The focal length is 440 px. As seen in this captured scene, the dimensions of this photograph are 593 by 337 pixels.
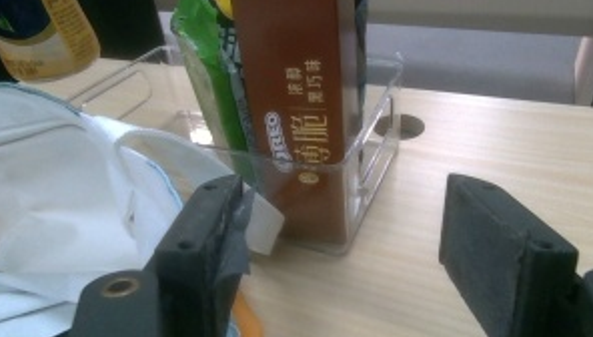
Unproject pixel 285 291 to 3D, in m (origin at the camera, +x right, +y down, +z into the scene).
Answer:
(-0.007, 0.080, 0.281)

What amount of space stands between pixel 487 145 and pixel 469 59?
1.847 m

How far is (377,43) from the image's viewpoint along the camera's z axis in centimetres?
231.9

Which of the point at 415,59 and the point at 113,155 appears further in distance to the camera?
the point at 415,59

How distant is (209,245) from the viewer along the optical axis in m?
0.073

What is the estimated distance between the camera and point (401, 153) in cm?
39.0

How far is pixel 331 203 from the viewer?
275mm

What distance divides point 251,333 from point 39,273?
16.1 cm

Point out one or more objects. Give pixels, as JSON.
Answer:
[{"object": "clear plastic bin", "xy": [369, 171]}]

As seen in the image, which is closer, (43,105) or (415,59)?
(43,105)

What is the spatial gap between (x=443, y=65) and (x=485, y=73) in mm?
194

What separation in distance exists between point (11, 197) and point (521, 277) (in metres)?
0.356

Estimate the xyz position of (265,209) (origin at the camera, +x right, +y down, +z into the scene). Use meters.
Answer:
(-0.017, 0.023, 0.244)

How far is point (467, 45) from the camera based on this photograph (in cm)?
216.9

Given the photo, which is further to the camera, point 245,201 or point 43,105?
point 43,105

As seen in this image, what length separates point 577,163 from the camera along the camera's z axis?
1.162 ft

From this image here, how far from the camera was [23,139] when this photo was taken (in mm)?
253

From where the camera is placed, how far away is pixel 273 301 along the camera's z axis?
0.275 m
